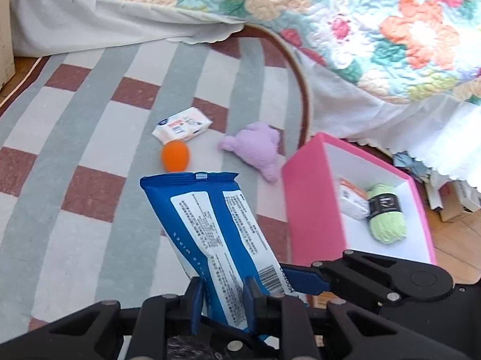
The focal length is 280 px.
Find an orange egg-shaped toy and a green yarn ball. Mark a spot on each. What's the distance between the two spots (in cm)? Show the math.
Orange egg-shaped toy: pixel (176, 151), depth ≈ 36.5 cm
Green yarn ball: pixel (388, 226), depth ≈ 46.1 cm
Gap in the image plane ≈ 39.4 cm
Depth gap = 46.1 - 36.5 = 9.6 cm
Straight-line distance = sqrt(gap in the image plane^2 + depth gap^2) = sqrt(39.4^2 + 9.6^2) = 40.6 cm
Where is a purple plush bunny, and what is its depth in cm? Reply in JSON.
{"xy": [254, 143], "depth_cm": 42.5}
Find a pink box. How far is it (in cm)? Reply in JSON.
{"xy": [322, 232], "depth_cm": 35.0}
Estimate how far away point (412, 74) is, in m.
0.375
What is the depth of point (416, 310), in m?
0.112
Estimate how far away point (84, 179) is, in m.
0.331
